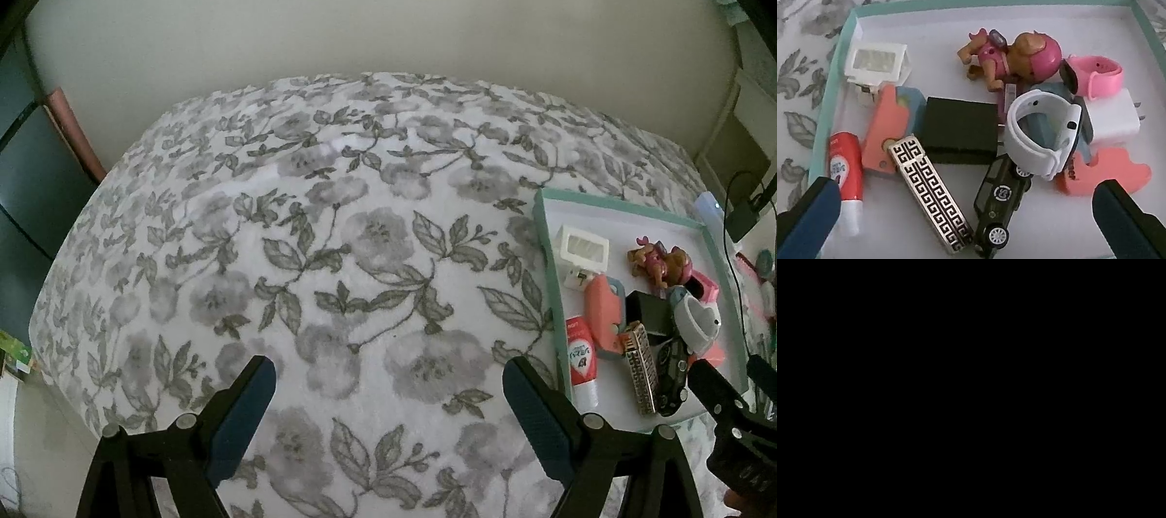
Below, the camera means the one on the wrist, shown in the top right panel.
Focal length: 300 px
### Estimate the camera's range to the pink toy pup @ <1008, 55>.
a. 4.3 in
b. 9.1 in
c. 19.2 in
b

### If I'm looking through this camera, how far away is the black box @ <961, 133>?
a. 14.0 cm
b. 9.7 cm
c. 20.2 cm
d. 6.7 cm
c

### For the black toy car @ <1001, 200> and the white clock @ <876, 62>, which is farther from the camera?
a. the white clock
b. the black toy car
a

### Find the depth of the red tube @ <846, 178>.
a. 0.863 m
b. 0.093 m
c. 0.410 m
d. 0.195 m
d

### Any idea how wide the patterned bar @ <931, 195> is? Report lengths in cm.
2.0 cm

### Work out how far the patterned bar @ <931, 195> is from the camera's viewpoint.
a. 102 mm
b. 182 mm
b

